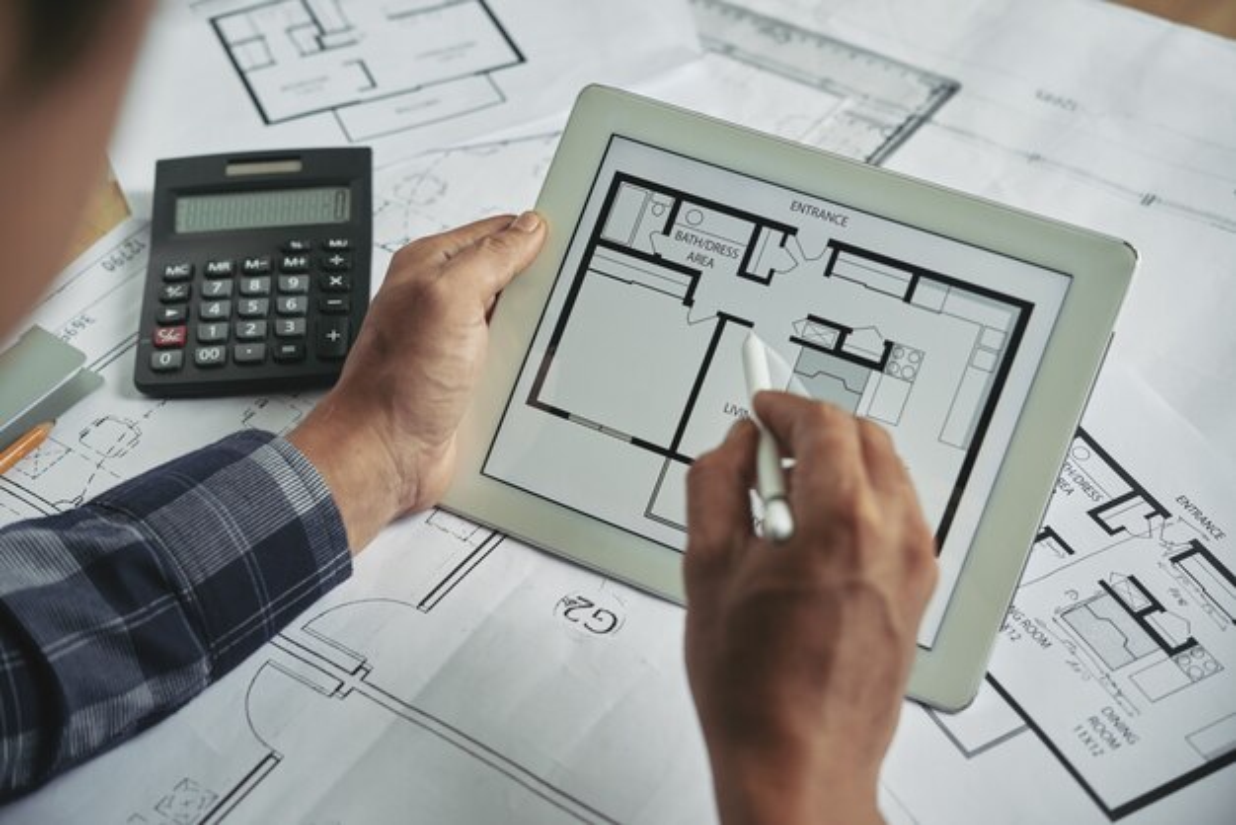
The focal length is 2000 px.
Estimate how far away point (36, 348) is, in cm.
86.6
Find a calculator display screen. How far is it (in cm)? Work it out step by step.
Location: (263, 210)
Opposite edges: (176, 216), (350, 204)
Apparent size = √((350 − 176)² + (216 − 204)²) = 174 px
Physical size ≈ 7.9 cm
Distance = focal length × physical size ÷ apparent size = 2000 × 7.9 ÷ 174 = 90.8 cm
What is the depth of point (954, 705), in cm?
77.9
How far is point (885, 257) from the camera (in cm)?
81.7
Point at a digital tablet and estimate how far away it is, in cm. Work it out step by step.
Location: (826, 312)
Opposite edges: (494, 318), (1086, 383)
Apparent size = √((1086 − 494)² + (383 − 318)²) = 596 px
Physical size ≈ 24.4 cm
Distance = focal length × physical size ÷ apparent size = 2000 × 24.4 ÷ 596 = 81.9 cm
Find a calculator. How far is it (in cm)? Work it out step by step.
Location: (255, 271)
Opposite edges: (172, 395), (338, 149)
Apparent size = √((338 − 172)² + (395 − 149)²) = 297 px
Physical size ≈ 13.2 cm
Distance = focal length × physical size ÷ apparent size = 2000 × 13.2 ÷ 297 = 88.9 cm
